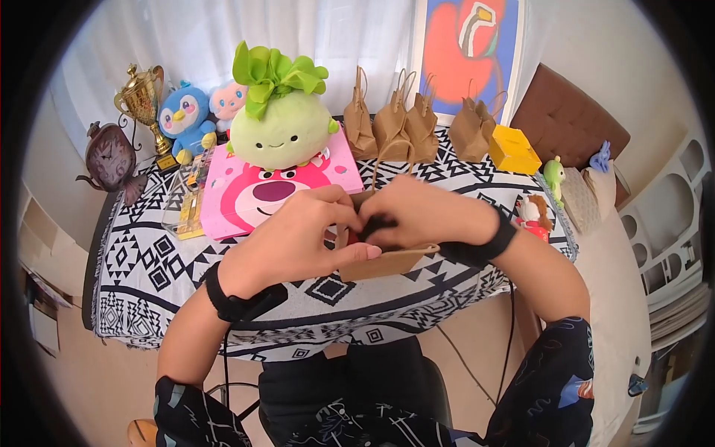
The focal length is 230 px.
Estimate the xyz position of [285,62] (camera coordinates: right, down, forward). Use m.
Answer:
(-0.126, -0.257, 0.262)

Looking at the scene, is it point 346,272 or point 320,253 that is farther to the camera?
point 346,272

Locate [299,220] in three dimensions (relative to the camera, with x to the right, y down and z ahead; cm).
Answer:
(-6.5, -1.0, 20.8)

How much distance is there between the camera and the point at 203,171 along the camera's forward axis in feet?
1.358

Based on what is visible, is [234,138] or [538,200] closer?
[234,138]

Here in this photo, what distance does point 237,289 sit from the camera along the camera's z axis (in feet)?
0.597

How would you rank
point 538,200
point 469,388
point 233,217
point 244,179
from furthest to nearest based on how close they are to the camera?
point 469,388
point 538,200
point 244,179
point 233,217

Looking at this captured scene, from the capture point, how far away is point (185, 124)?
1.292 feet

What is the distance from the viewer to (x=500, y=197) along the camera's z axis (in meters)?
0.535

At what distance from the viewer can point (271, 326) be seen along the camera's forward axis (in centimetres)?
33.8

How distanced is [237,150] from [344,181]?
20.2cm

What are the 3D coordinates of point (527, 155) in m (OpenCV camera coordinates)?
(0.535, -0.256, 0.609)

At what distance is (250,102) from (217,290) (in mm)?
256

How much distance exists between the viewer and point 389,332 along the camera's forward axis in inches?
19.70

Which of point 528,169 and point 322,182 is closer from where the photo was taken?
point 322,182

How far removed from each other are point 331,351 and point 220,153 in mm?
593

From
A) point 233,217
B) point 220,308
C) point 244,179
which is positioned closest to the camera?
point 220,308

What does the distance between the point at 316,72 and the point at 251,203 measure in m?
0.244

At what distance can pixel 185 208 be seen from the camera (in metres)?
0.394

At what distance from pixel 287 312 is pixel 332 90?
1.809 ft

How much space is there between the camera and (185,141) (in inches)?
16.83

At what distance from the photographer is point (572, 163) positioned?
0.922 m

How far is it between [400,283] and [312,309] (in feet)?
0.523
